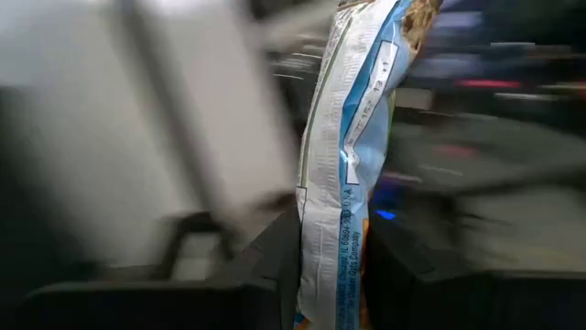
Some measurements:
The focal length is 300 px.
farther of the surface at column 323, row 148 and the surface at column 502, row 180: surface at column 502, row 180
camera distance the surface at column 396, row 23 minus the surface at column 416, row 265 (cm): 2.7
depth at the surface at column 398, row 311 (cm): 6.6
closer to viewer the surface at column 257, row 245 vs the surface at column 446, row 291: surface at column 446, row 291
